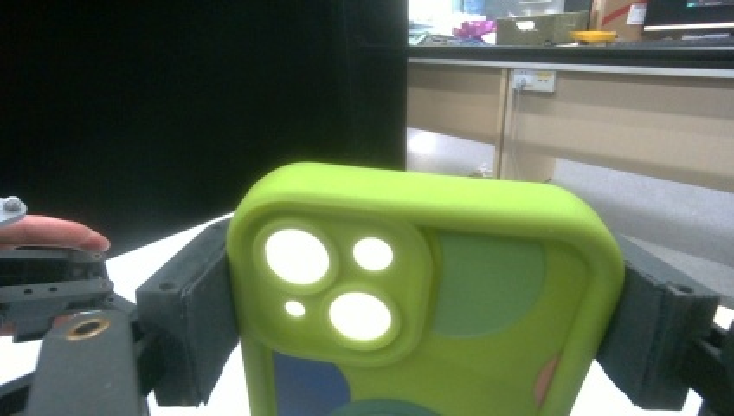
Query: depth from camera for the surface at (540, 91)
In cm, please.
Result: roughly 151.6 cm
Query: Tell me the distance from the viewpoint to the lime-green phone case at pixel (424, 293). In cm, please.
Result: roughly 7.4 cm
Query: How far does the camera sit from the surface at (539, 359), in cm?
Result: roughly 7.9 cm
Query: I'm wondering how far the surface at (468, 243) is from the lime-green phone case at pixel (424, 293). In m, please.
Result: roughly 0.013 m
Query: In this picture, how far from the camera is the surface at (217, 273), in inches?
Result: roughly 3.0 in
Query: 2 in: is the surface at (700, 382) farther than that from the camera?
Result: yes
